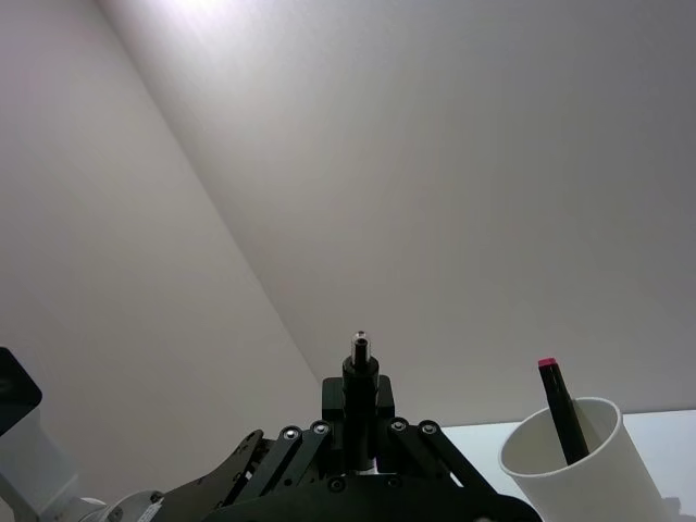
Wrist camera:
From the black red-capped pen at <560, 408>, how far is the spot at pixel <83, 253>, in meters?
0.794 m
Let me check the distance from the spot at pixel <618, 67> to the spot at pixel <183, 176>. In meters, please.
0.836 m
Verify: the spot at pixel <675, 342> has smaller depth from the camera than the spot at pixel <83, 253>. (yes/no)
Yes
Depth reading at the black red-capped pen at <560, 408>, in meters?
0.324 m
